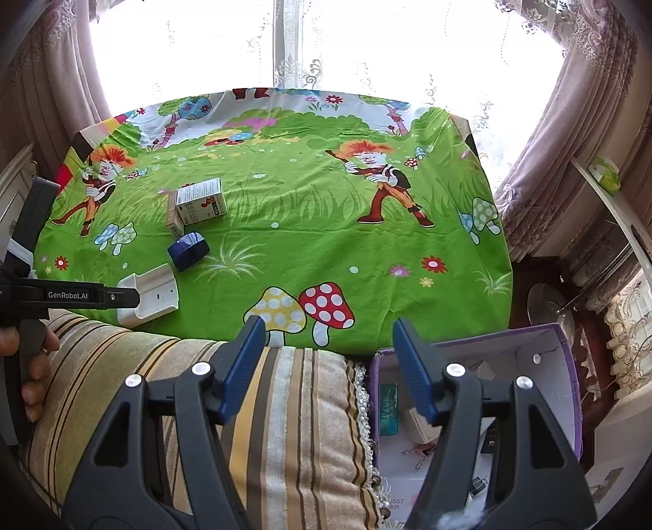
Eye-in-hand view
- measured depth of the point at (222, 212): 13 in
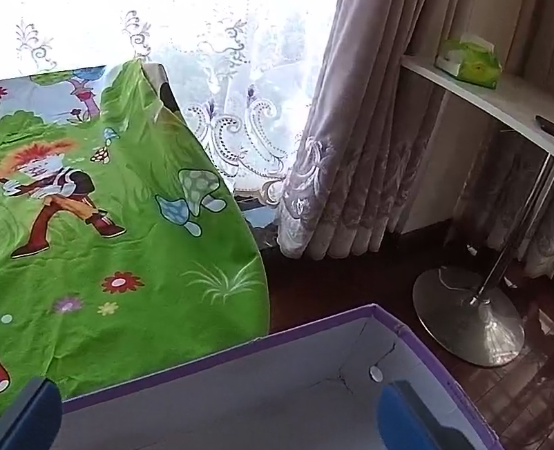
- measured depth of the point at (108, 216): 17 in
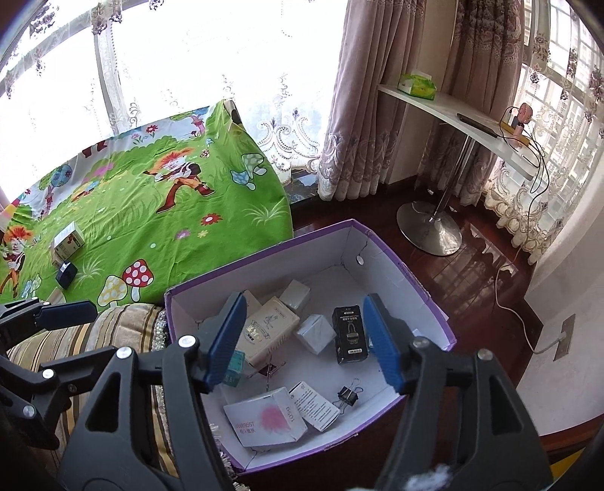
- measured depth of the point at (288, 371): 12 in
